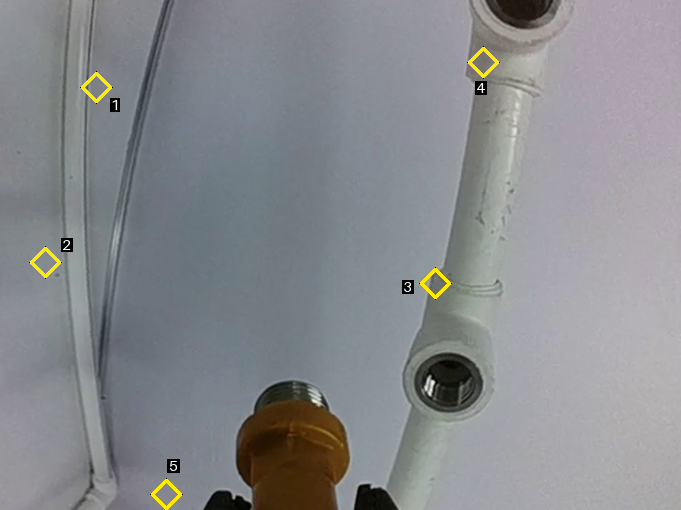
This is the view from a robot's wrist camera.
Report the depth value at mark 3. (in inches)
9.3
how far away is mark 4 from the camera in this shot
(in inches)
7.9
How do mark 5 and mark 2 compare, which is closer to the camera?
mark 2
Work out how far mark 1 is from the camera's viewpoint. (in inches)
19.0
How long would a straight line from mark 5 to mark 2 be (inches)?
15.2
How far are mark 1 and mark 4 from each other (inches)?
17.6
